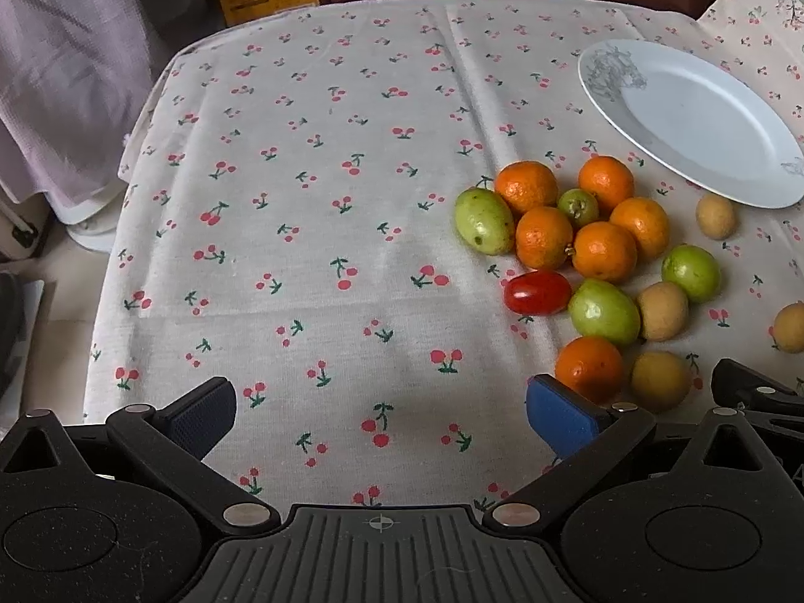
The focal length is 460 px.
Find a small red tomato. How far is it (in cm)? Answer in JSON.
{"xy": [534, 292], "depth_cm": 20.0}
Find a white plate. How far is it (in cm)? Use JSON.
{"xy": [681, 109], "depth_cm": 28.7}
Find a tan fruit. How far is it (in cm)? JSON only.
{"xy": [664, 307], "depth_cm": 18.2}
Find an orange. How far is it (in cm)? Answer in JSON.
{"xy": [589, 368], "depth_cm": 16.9}
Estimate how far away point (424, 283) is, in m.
0.223
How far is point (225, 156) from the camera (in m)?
0.281
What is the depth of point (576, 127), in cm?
28.5
